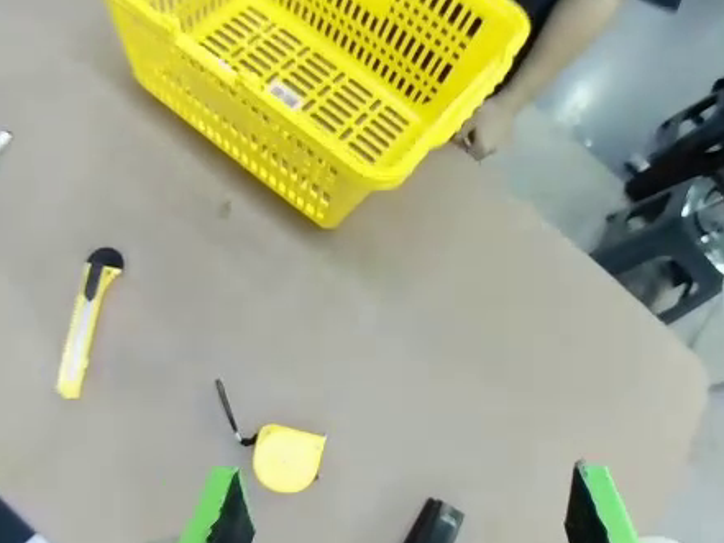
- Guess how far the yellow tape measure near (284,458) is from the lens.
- 500 mm
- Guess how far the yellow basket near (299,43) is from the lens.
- 669 mm
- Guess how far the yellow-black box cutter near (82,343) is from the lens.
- 501 mm
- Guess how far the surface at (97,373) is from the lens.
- 506 mm
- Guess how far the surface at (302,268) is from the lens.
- 586 mm
